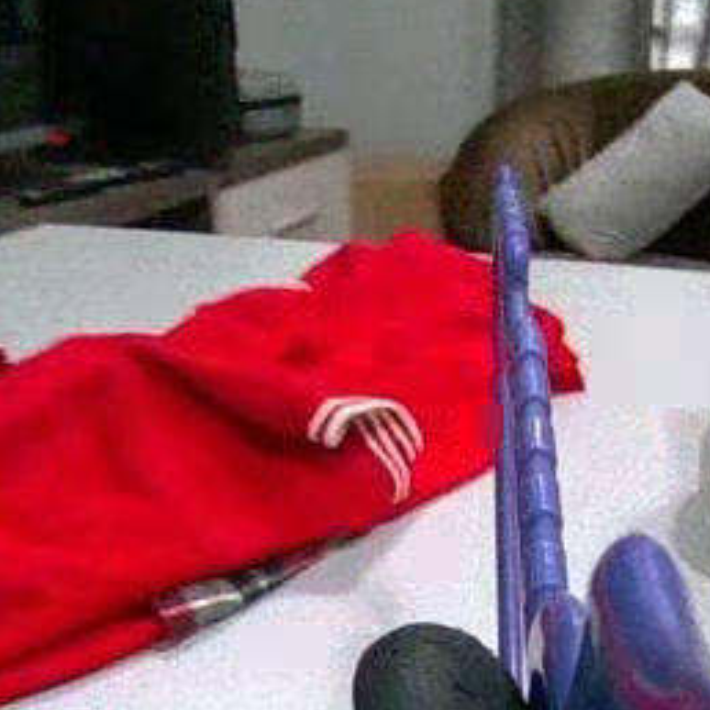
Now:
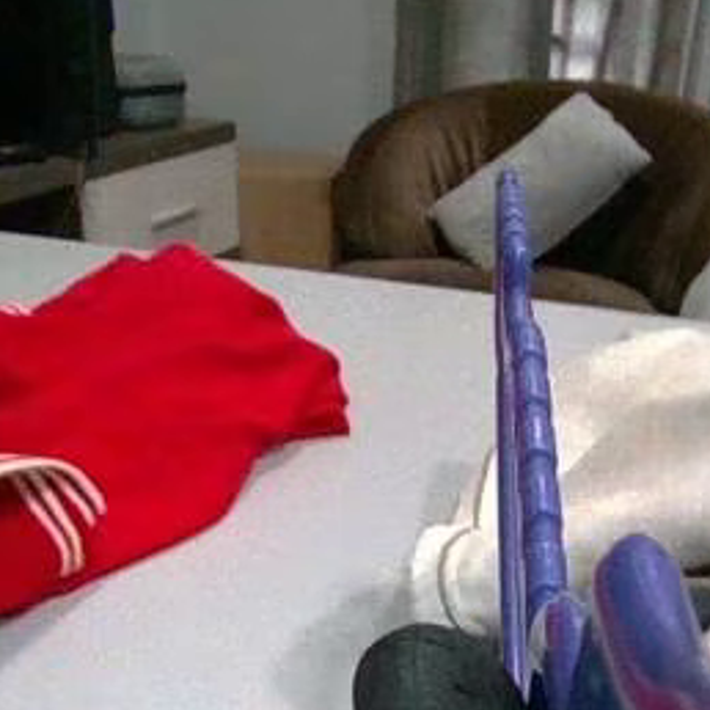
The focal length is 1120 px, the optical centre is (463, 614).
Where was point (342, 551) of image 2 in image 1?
[613, 483]
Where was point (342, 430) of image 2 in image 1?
[577, 386]
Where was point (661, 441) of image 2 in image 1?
out of view
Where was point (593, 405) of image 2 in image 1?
out of view
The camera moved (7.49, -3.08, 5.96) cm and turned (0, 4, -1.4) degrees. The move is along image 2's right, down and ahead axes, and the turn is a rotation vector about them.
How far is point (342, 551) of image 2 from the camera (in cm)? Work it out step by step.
Same point in image 1: (613, 483)
Lens distortion: small
With the camera's turn undone = (613, 483) rotated by (0, -4, 1.4) degrees = (537, 487)
Disparity in x = 537 - 342 = 195 px
Pixels from centre = 537 - 463 = 74 px
Depth = (focal length * move right - pixels from centre * move ahead) / disparity = (1120 * 7.49 - 74 * 5.96) / 195 = (8388.8 - 441.04) / 195 = 7947.76 / 195 = 40.8 cm
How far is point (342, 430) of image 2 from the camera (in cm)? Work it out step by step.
Same point in image 1: (577, 386)
Lens distortion: small
With the camera's turn undone = (577, 386) rotated by (0, -4, 1.4) degrees = (504, 389)
Disparity in x = 504 - 342 = 162 px
Pixels from centre = 504 - 463 = 41 px
Depth = (focal length * move right - pixels from centre * move ahead) / disparity = (1120 * 7.49 - 41 * 5.96) / 162 = (8388.8 - 244.36) / 162 = 8144.44 / 162 = 50.3 cm
